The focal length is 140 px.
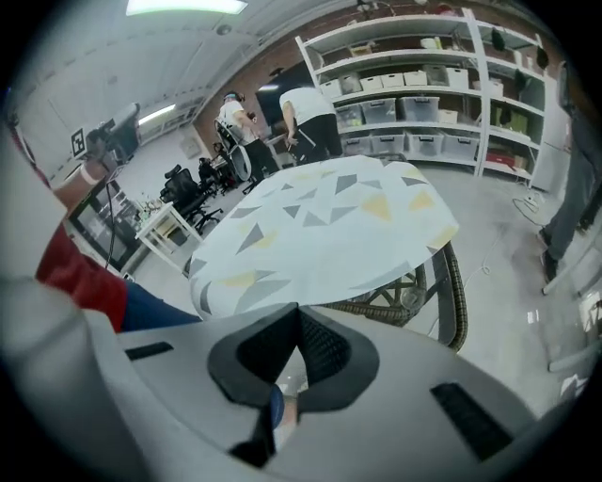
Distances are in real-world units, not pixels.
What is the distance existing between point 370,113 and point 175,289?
137.20 inches

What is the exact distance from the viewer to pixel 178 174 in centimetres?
196.8

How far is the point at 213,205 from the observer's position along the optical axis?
3.236 meters

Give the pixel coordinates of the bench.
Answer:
[451,283]

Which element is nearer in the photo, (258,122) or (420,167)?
(420,167)

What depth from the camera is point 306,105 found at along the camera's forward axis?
0.997 meters

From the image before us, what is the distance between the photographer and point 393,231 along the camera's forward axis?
226 mm

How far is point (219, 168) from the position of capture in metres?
3.592

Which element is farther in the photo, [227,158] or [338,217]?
[227,158]

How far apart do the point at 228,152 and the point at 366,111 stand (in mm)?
1860

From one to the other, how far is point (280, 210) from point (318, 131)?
3.875 ft

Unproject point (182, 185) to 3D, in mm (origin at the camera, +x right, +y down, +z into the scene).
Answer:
(-2116, -896, 2053)

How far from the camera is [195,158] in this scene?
394.3cm

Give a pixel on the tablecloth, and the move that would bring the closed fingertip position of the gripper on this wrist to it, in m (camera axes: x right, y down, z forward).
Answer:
(330, 220), offset (0.071, -0.085, 0.194)

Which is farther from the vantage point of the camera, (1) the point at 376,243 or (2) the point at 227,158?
(2) the point at 227,158

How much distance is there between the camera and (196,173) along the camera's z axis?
4.136m

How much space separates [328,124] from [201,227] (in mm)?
2670

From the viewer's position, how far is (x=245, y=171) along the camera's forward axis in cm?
167.2

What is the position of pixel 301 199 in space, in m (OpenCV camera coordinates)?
(0.002, -0.106, 0.405)
